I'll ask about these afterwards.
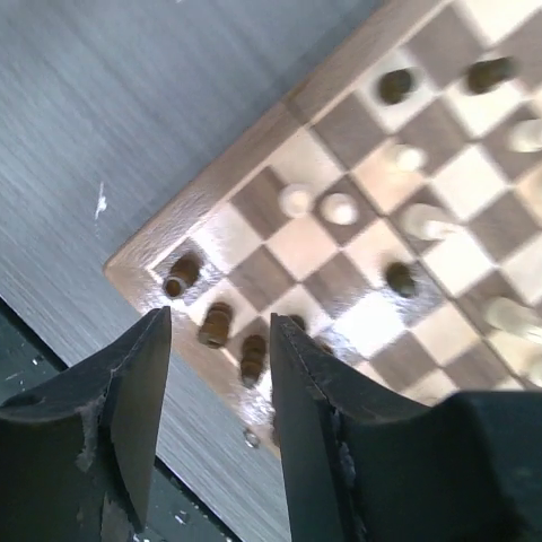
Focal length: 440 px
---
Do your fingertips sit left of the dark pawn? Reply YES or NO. YES.
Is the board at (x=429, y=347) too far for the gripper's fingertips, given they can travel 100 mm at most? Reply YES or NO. YES.
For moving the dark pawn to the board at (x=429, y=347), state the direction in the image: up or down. Down.
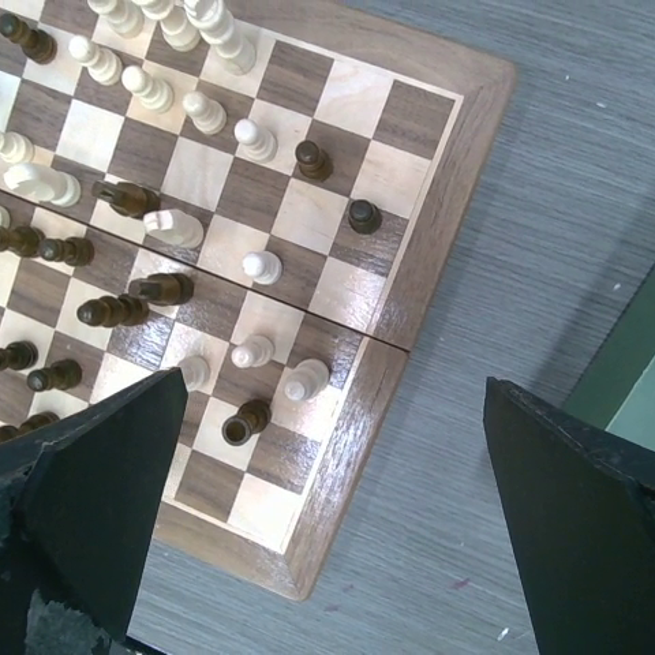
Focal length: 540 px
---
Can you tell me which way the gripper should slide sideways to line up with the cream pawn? Left.
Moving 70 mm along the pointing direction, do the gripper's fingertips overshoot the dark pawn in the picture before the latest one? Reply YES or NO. NO.
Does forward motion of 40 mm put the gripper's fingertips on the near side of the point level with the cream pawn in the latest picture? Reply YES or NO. YES.
